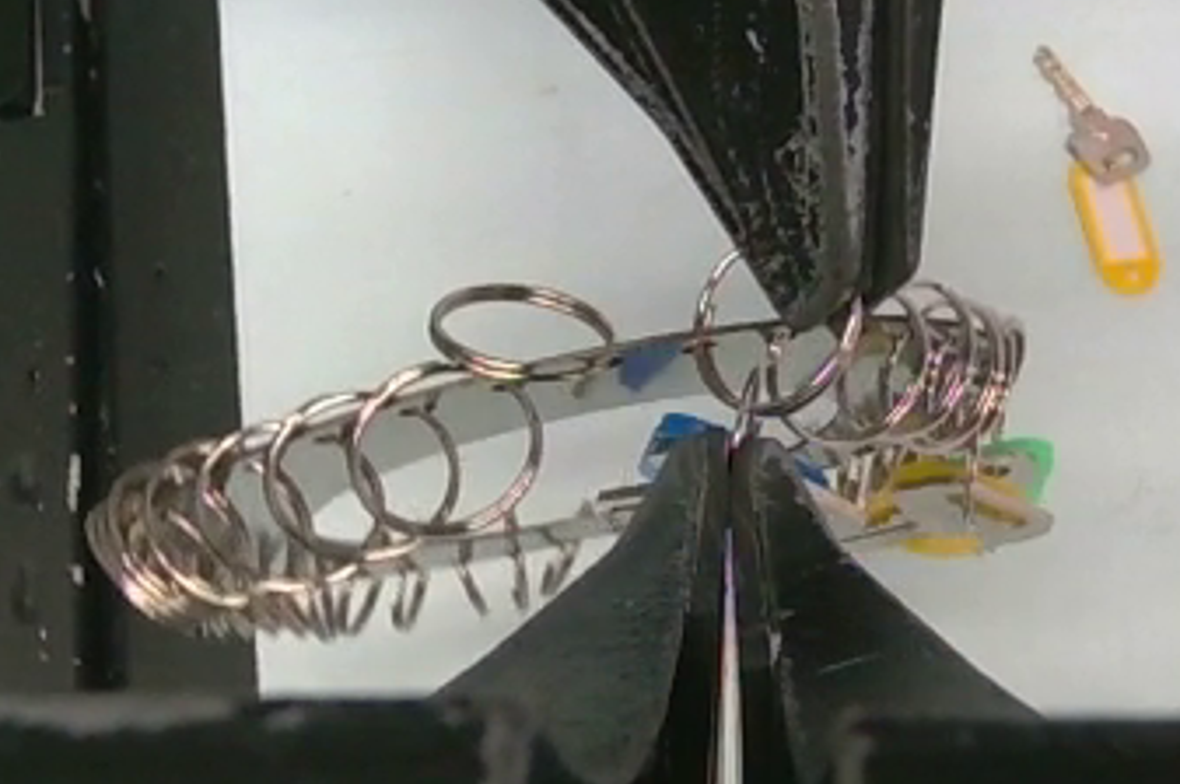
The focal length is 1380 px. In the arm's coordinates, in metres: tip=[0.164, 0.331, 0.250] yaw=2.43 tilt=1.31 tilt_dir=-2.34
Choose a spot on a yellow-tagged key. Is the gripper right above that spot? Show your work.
Yellow-tagged key: pixel (1111, 211)
Going straight down, the gripper lands at: (576, 725)
Offset right in the image ~ 0.164 m
Offset up in the image ~ 0.162 m
Image right, in the arm's axes = (cos(yaw), sin(yaw)) = (cos(2.43), sin(2.43)) = (-0.757, 0.653)
Image up, in the arm's axes = (-sin(yaw), cos(yaw)) = (-0.653, -0.757)
Move = offset right * image right + offset up * image up = 0.164 * (-0.757, 0.653) + 0.162 * (-0.653, -0.757) = (-0.230, -0.016) m
Goal = tip + move = (0.164, 0.331) + (-0.230, -0.016) = (-0.066, 0.315) m
Length of the move = sqrt((-0.230)**2 + (-0.016)**2) = 0.231 m
Lined up (within 0.02 m)? 0.231 >= 0.02, so no
